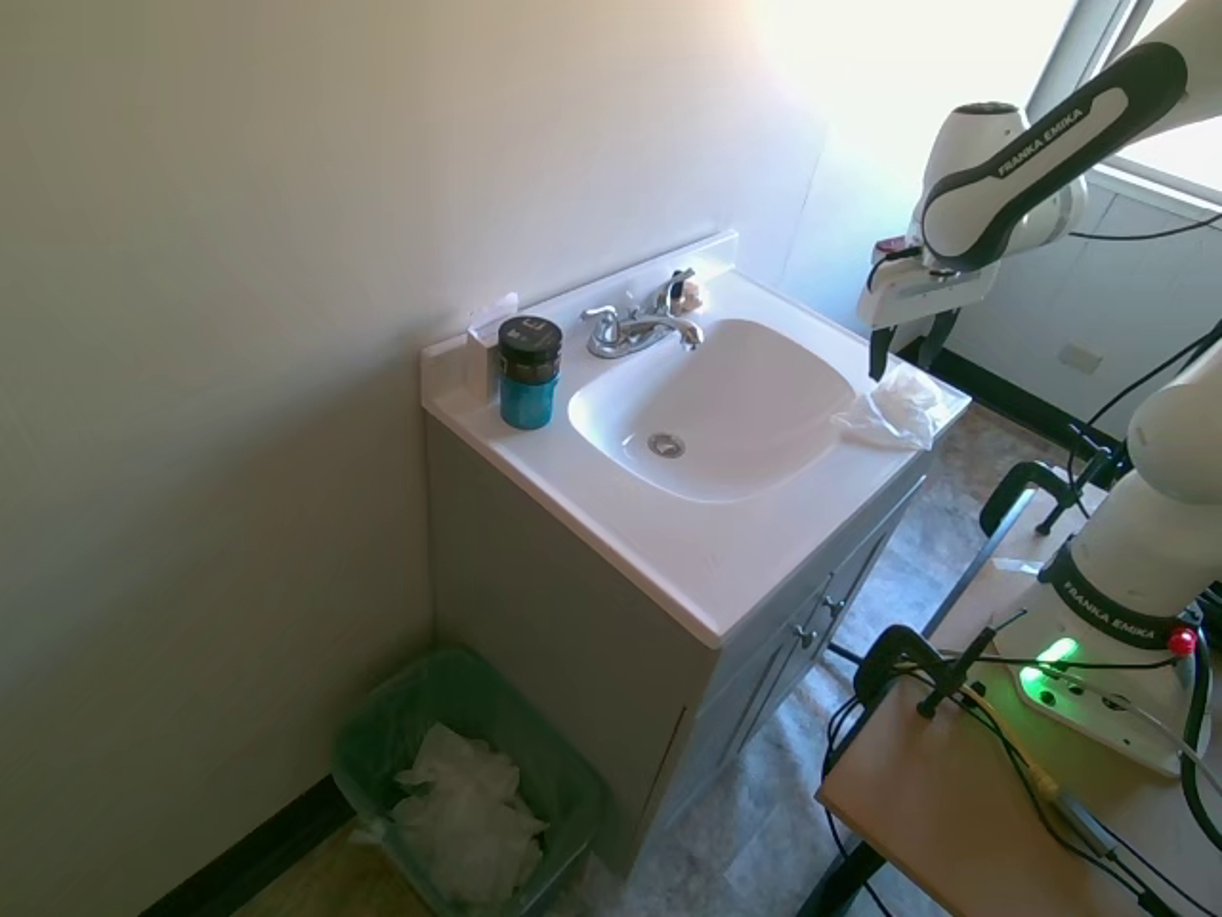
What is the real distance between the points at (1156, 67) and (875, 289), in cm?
34.6
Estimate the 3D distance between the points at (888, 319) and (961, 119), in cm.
23.0
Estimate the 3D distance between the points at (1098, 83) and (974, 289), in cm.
35.9
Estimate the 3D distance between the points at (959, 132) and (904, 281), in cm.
16.7
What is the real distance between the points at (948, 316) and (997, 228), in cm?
27.8
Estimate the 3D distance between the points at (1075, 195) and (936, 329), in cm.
26.9
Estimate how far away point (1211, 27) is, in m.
0.573
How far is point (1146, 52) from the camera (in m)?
0.594
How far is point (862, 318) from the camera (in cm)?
93.0
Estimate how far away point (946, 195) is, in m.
0.748
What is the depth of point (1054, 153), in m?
0.662
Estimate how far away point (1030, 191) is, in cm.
68.6
